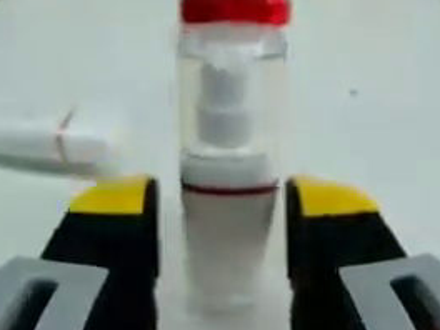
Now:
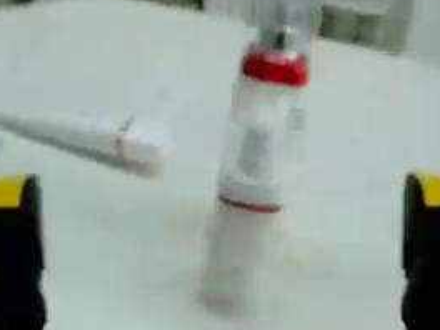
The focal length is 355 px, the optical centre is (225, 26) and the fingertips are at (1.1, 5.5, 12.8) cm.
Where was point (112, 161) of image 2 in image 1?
[54, 167]
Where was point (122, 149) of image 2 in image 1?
[64, 150]
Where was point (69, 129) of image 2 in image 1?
[1, 136]
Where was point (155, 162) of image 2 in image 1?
[104, 159]
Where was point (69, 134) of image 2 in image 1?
[2, 143]
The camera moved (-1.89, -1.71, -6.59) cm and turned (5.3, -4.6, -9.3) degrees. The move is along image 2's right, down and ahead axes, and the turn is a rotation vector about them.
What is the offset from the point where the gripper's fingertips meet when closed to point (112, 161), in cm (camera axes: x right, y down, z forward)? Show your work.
Same point in image 1: (54, 167)
Lens distortion: too large to triangulate
Estimated depth ≈ 27.2 cm
Right of the camera ≈ -9.5 cm
Down from the camera ≈ 11.4 cm
Offset = (right, down, depth) − fingertips = (-9.5, 11.4, 27.2) − (1.1, 5.5, 12.8) = (-10.6, 5.9, 14.4) cm
Between the fingers? no
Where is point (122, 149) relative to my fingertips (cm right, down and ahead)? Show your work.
Same point in image 1: (64, 150)
Lens distortion: too large to triangulate
Estimated depth ≈ 26.5 cm
Right of the camera ≈ -8.3 cm
Down from the camera ≈ 9.9 cm
Offset = (right, down, depth) − fingertips = (-8.3, 9.9, 26.5) − (1.1, 5.5, 12.8) = (-9.4, 4.4, 13.7) cm
Between the fingers? no
